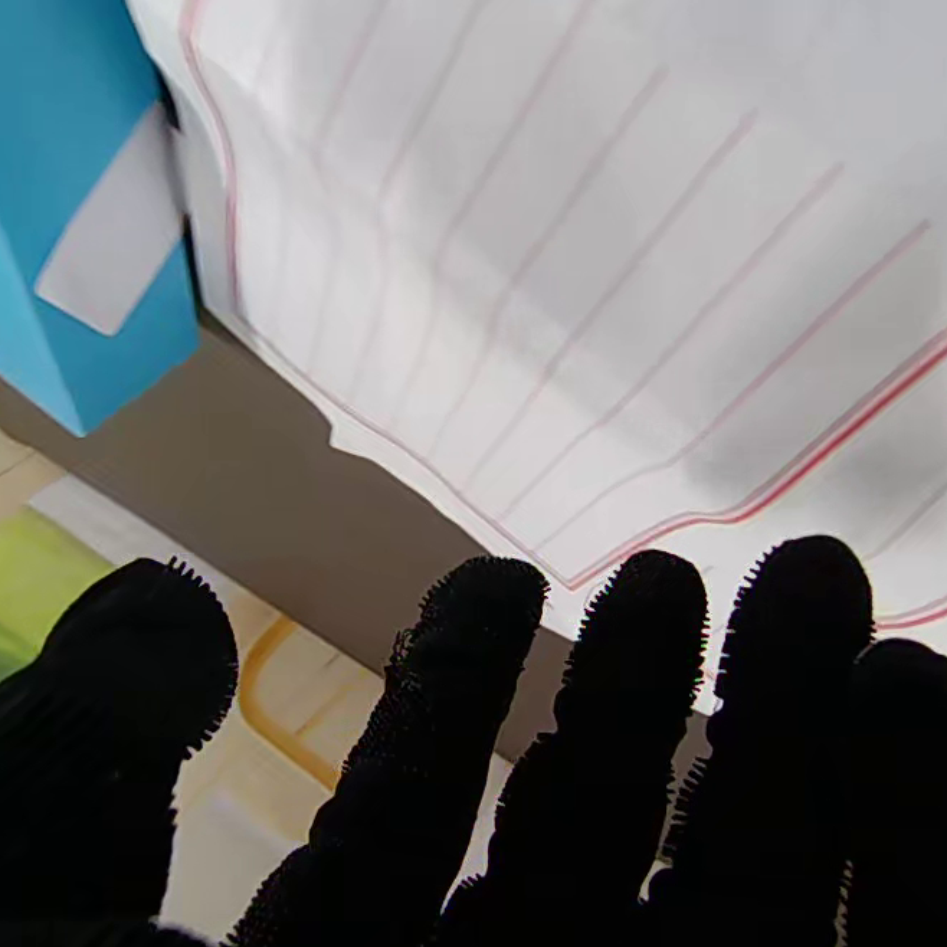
How far away from the viewer does the white label @ (114, 229) sit? Measure in m. Round it. Tell me briefly.
0.22 m from the camera.
Need to know how long the white label @ (114, 229) is before moving on. Measure in m. Round it. Tell me briefly.
It comes to about 0.05 m.
